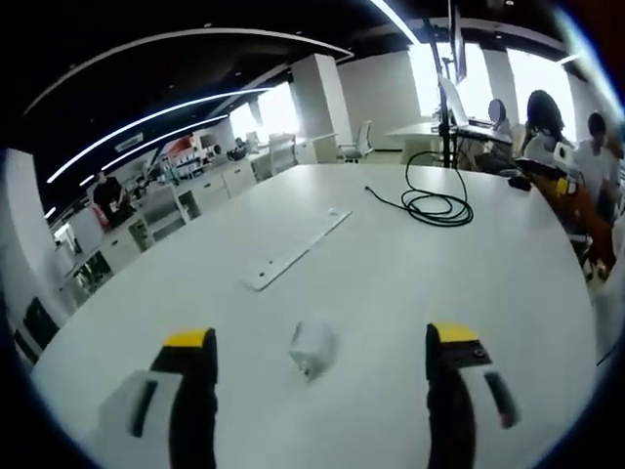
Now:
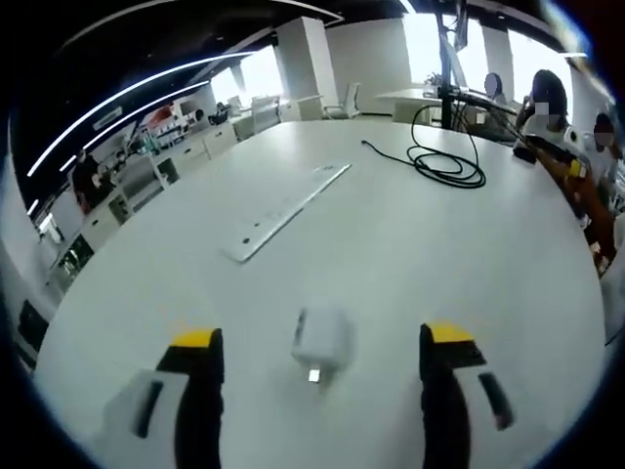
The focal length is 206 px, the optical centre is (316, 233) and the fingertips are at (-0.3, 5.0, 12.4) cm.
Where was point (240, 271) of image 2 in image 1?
[255, 298]
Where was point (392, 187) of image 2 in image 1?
[387, 230]
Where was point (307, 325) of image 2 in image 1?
[301, 332]
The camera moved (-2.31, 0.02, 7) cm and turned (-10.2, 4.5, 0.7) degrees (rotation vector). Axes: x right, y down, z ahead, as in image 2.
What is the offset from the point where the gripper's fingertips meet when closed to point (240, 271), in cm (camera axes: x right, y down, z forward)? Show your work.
In image 1: (255, 298)
Lens distortion: too large to triangulate
Depth: about 23.9 cm
Right of the camera: about -9.3 cm
Down from the camera: about 4.7 cm
From the fingertips = (right, down, depth) - fingertips = (-9.3, 4.7, 23.9) - (-0.3, 5.0, 12.4) = (-9.0, -0.3, 11.5) cm
Is that point where the fingertips would close? no
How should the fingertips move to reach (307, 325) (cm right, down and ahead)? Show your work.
In image 1: (301, 332)
Lens distortion: too large to triangulate
Depth: about 13.7 cm
Right of the camera: about -0.7 cm
Down from the camera: about 6.6 cm
From the fingertips = (right, down, depth) - fingertips = (-0.7, 6.6, 13.7) - (-0.3, 5.0, 12.4) = (-0.4, 1.6, 1.3) cm
Is that point where the fingertips would close? maybe
